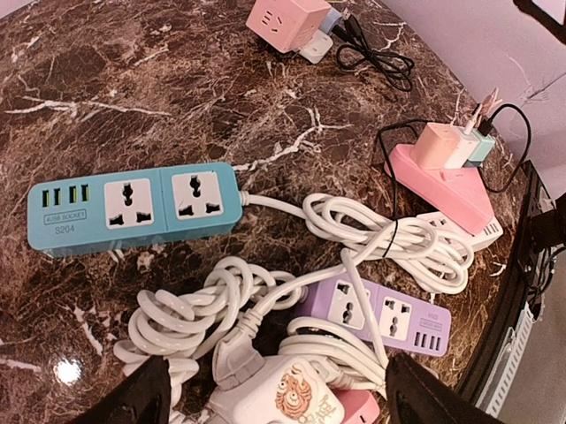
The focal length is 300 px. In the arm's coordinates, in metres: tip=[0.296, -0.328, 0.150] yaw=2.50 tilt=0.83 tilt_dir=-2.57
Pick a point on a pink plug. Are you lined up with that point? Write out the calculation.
Pink plug: at (360, 405)
Going straight down, the gripper lands at: (228, 348)
Offset right in the image: about 0.082 m
Offset up in the image: about -0.044 m
Image right, in the arm's axes = (cos(yaw), sin(yaw)) = (cos(2.50), sin(2.50)) = (-0.801, 0.598)
Image up, in the arm's axes = (-sin(yaw), cos(yaw)) = (-0.598, -0.801)
Move = offset right * image right + offset up * image up = 0.082 * (-0.801, 0.598) + (-0.044) * (-0.598, -0.801) = (-0.039, 0.084) m
Goal = tip + move = (0.296, -0.328) + (-0.039, 0.084) = (0.257, -0.244) m
Length of the move = sqrt((-0.039)^2 + 0.084^2) = 0.093 m
Lined up (within 0.02 m)? 0.093 >= 0.02, so no
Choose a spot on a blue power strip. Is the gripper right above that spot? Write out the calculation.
Blue power strip: at (103, 212)
Going straight down, the gripper lands at: (228, 348)
Offset right in the image: about -0.088 m
Offset up in the image: about 0.084 m
Image right, in the arm's axes = (cos(yaw), sin(yaw)) = (cos(2.50), sin(2.50)) = (-0.801, 0.598)
Image up, in the arm's axes = (-sin(yaw), cos(yaw)) = (-0.598, -0.801)
Move = offset right * image right + offset up * image up = -0.088 * (-0.801, 0.598) + 0.084 * (-0.598, -0.801) = (0.020, -0.120) m
Goal = tip + move = (0.296, -0.328) + (0.020, -0.120) = (0.316, -0.448) m
Length of the move = sqrt(0.020^2 + (-0.120)^2) = 0.122 m
Lined up (within 0.02 m)? 0.122 >= 0.02, so no
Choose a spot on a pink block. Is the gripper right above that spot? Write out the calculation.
Pink block: at (287, 24)
Going straight down, the gripper lands at: (228, 348)
Offset right in the image: about 0.041 m
Offset up in the image: about 0.288 m
Image right, in the arm's axes = (cos(yaw), sin(yaw)) = (cos(2.50), sin(2.50)) = (-0.801, 0.598)
Image up, in the arm's axes = (-sin(yaw), cos(yaw)) = (-0.598, -0.801)
Move = offset right * image right + offset up * image up = 0.041 * (-0.801, 0.598) + 0.288 * (-0.598, -0.801) = (-0.205, -0.206) m
Goal = tip + move = (0.296, -0.328) + (-0.205, -0.206) = (0.091, -0.534) m
Length of the move = sqrt((-0.205)^2 + (-0.206)^2) = 0.291 m
Lined up (within 0.02 m)? 0.291 >= 0.02, so no
